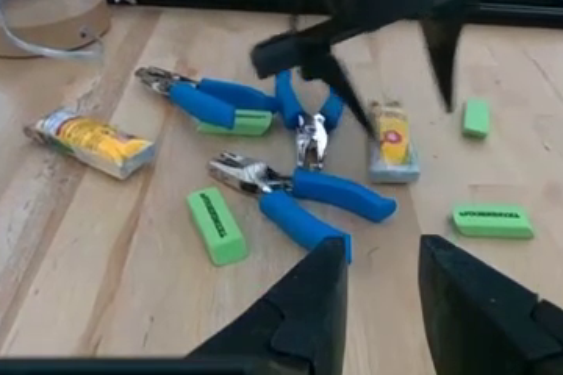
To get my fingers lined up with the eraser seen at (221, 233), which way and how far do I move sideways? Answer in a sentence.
To line the gripper up with the eraser seen at (221, 233), it needs to move 79 mm to the left.
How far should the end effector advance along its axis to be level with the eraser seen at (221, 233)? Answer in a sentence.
The gripper's remaining advance to be level with the eraser seen at (221, 233) is 182 mm.
